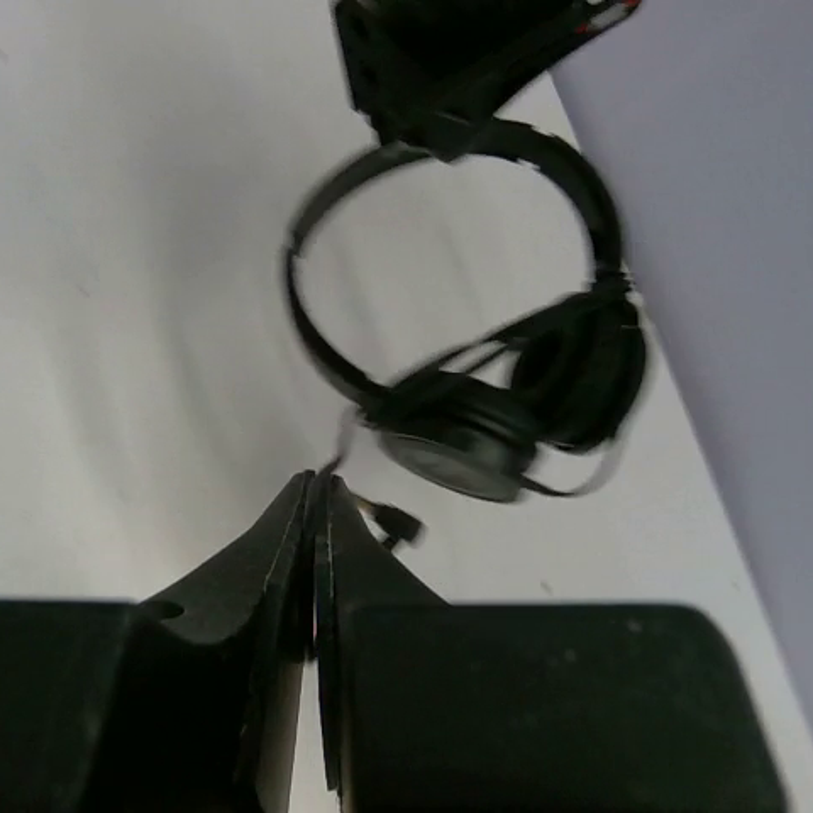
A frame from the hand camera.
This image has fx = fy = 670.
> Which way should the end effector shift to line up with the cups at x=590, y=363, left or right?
right
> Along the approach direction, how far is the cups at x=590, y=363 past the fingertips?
97 millimetres
